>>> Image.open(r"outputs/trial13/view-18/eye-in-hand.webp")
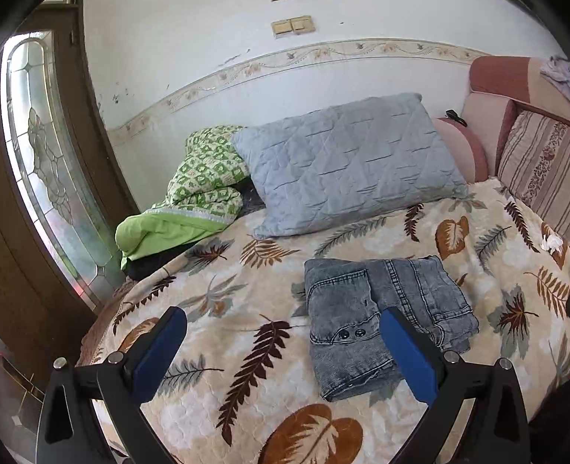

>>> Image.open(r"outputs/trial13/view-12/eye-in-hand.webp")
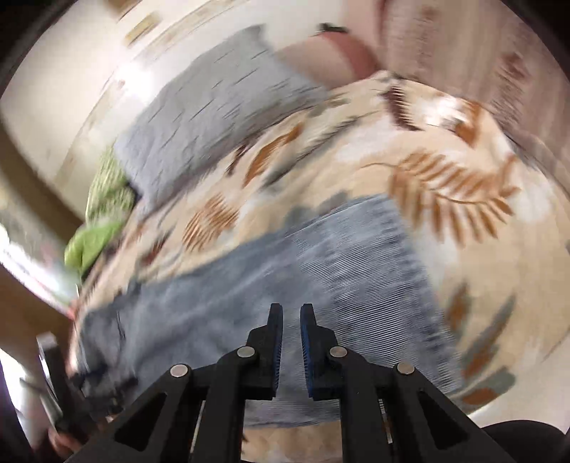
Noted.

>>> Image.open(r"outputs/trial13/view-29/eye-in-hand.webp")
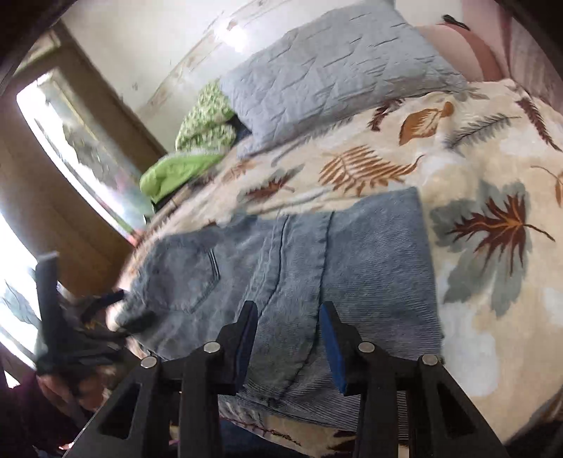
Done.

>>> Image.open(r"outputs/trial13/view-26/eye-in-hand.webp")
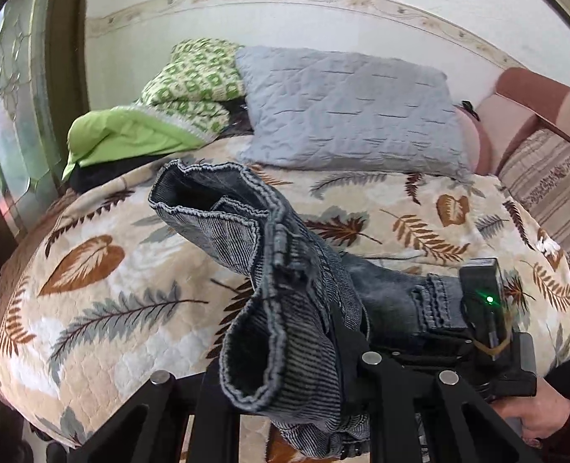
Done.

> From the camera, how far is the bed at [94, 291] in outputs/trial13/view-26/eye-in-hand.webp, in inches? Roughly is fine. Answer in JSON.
{"estimate_in": 11}
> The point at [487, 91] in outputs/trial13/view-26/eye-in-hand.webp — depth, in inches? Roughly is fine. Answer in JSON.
{"estimate_in": 31}
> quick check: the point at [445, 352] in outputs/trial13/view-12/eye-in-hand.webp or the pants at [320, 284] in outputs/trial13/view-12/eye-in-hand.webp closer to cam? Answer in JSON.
{"estimate": "point at [445, 352] in outputs/trial13/view-12/eye-in-hand.webp"}
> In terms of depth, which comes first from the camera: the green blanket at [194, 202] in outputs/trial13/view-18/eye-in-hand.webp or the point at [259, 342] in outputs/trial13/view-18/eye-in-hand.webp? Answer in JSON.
{"estimate": "point at [259, 342] in outputs/trial13/view-18/eye-in-hand.webp"}
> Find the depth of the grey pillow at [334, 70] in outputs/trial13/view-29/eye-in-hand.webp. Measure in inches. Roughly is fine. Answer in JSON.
{"estimate_in": 15}
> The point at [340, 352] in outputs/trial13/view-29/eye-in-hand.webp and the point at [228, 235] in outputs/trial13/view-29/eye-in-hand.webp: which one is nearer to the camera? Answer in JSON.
{"estimate": "point at [340, 352] in outputs/trial13/view-29/eye-in-hand.webp"}
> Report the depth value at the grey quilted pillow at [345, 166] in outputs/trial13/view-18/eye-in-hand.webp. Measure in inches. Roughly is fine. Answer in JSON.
{"estimate_in": 23}
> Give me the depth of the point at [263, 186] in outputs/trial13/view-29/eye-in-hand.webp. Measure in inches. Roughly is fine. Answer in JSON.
{"estimate_in": 16}
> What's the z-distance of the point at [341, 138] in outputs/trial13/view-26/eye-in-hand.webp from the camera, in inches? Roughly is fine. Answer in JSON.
{"estimate_in": 22}
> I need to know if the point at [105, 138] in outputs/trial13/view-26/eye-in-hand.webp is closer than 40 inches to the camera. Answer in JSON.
{"estimate": true}
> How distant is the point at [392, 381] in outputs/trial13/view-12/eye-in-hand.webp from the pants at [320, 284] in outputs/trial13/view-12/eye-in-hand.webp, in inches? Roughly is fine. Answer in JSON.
{"estimate_in": 4}
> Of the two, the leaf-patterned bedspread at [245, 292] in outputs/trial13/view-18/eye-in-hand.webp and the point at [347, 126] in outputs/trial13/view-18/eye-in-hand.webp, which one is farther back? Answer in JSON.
{"estimate": "point at [347, 126] in outputs/trial13/view-18/eye-in-hand.webp"}
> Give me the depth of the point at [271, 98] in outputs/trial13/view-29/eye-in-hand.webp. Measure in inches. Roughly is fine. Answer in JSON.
{"estimate_in": 19}
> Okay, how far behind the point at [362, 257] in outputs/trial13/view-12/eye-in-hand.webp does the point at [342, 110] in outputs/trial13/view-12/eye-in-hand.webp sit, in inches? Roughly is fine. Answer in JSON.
{"estimate_in": 9}
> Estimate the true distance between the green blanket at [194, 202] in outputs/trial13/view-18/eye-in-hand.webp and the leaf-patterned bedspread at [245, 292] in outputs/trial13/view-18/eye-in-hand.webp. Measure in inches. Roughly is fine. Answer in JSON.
{"estimate_in": 14}
